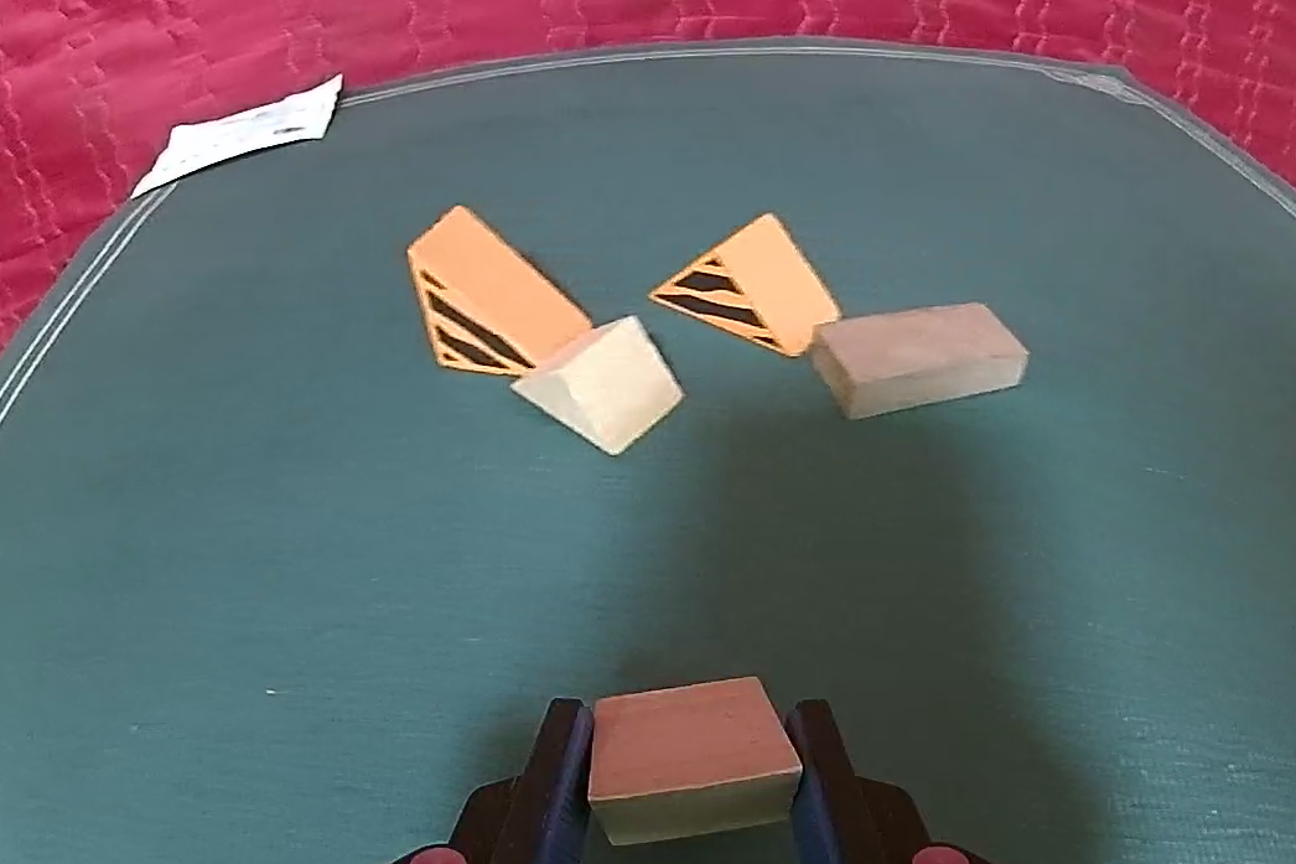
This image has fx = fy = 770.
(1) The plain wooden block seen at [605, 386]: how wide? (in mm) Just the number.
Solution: 33
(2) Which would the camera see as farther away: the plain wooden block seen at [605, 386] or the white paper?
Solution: white paper
